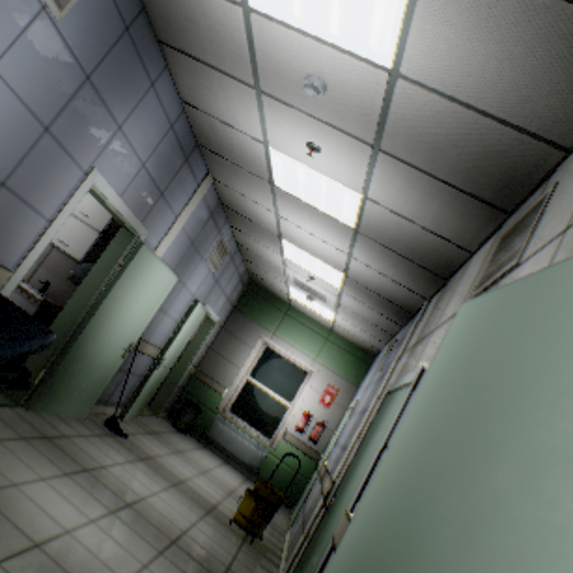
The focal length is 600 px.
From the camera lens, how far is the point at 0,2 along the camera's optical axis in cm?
294

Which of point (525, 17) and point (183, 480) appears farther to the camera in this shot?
point (183, 480)

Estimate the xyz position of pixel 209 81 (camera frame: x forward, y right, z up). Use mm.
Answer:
(4722, -640, 1722)

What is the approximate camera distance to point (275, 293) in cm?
1309

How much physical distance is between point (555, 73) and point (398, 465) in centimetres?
188

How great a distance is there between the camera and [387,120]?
382cm

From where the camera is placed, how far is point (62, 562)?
3852 mm

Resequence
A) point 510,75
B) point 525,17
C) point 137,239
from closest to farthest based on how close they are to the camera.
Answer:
point 525,17
point 510,75
point 137,239

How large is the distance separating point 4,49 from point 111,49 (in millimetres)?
1050

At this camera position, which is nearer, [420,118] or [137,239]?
[420,118]

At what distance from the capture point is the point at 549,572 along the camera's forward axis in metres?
0.91

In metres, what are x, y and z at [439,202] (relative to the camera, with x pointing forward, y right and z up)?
(4.55, 1.12, 0.66)

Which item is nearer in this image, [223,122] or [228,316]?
[223,122]

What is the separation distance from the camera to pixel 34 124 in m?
3.81

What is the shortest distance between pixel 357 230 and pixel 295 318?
23.0 feet

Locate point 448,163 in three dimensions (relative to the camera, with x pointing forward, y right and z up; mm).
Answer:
(3928, 1042, 827)

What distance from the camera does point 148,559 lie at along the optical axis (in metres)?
4.90

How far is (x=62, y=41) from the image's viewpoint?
357 centimetres

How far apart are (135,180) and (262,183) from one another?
1.49 m

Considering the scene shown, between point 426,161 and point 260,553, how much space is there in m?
5.29

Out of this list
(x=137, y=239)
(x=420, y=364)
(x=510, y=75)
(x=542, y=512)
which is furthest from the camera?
(x=137, y=239)

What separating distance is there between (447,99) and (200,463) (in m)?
8.42

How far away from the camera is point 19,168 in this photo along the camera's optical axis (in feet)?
13.0
